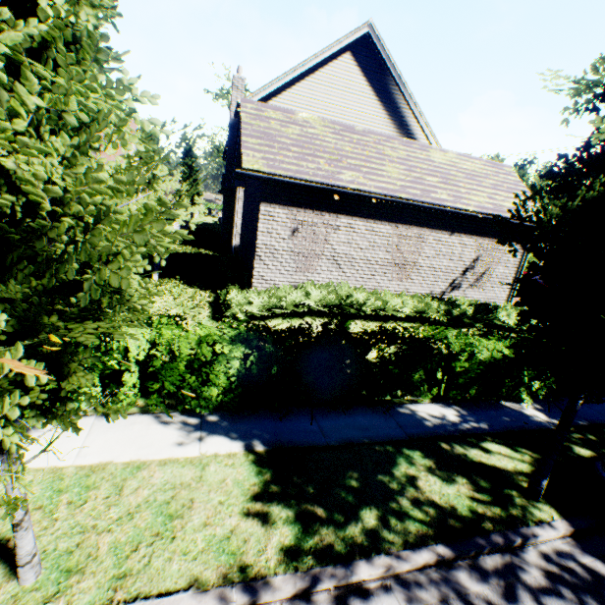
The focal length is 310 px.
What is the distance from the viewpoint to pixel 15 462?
2.74 m

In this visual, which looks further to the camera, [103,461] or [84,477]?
[103,461]

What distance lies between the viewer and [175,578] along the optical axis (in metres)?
3.33

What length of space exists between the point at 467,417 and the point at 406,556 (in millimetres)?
4232

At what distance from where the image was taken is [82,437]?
16.5ft

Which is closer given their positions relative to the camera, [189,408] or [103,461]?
[103,461]

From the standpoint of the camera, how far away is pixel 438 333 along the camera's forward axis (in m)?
8.06

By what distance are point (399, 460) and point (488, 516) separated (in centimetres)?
145

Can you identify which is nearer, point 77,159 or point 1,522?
point 77,159

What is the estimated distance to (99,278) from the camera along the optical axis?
1651 millimetres

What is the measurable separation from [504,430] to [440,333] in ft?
8.25

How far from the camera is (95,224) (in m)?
1.74

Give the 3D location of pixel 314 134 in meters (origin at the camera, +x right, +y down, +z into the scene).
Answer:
(0.40, -5.48, 10.31)

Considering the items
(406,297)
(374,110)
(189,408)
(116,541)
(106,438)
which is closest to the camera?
(116,541)

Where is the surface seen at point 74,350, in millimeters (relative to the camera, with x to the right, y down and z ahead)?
(-1565, 326, 2140)

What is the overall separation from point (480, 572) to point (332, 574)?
201 centimetres

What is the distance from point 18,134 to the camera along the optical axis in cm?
184

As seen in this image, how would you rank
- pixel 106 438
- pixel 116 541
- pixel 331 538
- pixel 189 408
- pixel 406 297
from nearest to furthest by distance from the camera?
pixel 116 541 < pixel 331 538 < pixel 106 438 < pixel 189 408 < pixel 406 297

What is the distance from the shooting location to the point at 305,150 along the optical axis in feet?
31.4

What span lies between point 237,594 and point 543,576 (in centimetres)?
396

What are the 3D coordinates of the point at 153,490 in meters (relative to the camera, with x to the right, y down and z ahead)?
(-2.06, 2.60, 4.30)

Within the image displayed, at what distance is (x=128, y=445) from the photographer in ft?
16.4

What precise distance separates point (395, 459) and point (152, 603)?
4.04 meters
